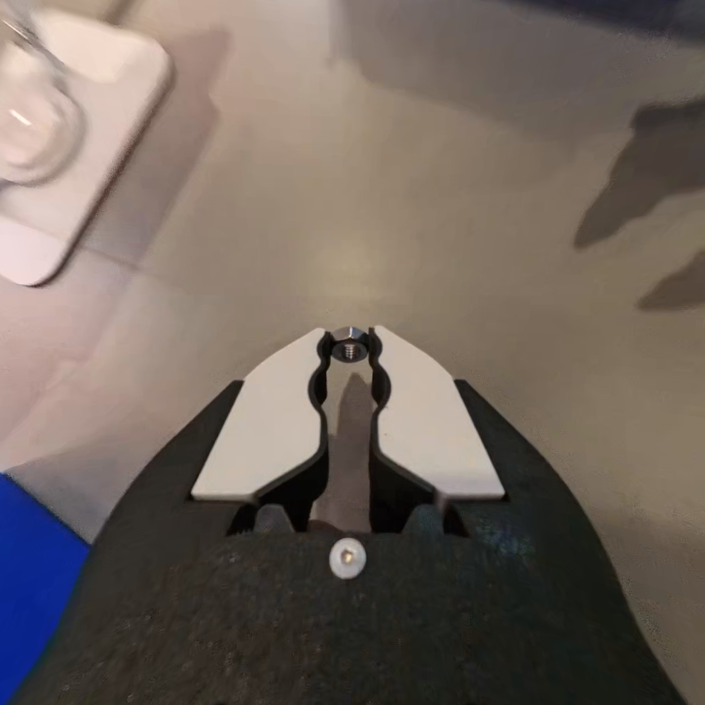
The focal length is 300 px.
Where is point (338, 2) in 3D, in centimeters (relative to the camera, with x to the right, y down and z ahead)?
(-1.1, -26.9, 22.7)

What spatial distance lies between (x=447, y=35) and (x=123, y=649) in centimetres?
32.6

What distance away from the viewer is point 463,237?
185 mm

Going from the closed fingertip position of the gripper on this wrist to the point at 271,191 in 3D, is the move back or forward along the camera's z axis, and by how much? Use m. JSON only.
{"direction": "forward", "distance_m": 0.069}

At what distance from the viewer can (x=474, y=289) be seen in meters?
0.180

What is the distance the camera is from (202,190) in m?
0.222

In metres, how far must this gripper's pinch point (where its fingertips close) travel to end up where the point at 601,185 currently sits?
0.177

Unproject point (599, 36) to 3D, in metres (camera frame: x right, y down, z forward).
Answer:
(0.158, -0.202, 0.189)

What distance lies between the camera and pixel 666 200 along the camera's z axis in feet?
0.554

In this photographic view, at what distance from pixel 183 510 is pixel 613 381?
20.5 centimetres

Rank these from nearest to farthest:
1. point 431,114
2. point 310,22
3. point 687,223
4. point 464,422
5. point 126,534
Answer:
point 126,534
point 464,422
point 687,223
point 431,114
point 310,22

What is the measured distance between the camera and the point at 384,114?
0.207m

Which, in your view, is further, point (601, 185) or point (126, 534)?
point (601, 185)

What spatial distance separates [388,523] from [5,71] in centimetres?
49.5

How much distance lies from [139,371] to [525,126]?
1.005ft

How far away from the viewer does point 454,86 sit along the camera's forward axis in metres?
0.201

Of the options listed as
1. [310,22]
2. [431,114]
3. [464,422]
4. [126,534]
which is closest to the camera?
[126,534]

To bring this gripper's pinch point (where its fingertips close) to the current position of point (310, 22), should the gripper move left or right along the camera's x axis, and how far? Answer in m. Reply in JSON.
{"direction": "left", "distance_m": 0.032}

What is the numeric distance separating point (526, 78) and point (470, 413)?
240mm

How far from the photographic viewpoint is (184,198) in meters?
0.224

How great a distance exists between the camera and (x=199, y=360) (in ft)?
0.668

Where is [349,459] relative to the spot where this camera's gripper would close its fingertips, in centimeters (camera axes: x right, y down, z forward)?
(-0.1, 7.4, 3.6)

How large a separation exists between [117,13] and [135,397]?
13.54 inches

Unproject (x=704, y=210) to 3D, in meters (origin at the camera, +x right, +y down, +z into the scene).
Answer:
(0.196, -0.079, 0.165)

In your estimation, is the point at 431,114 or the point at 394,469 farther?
the point at 431,114

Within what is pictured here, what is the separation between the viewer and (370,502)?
17.3 cm

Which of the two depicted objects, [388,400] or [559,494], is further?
[388,400]
